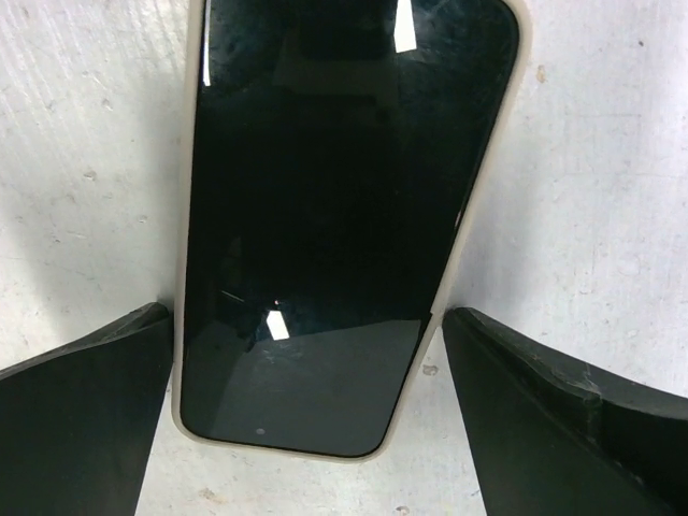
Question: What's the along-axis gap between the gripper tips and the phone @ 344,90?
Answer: Roughly 1.9 cm.

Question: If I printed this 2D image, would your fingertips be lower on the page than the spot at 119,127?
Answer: Yes.

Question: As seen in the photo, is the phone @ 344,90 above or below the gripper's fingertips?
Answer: Above.

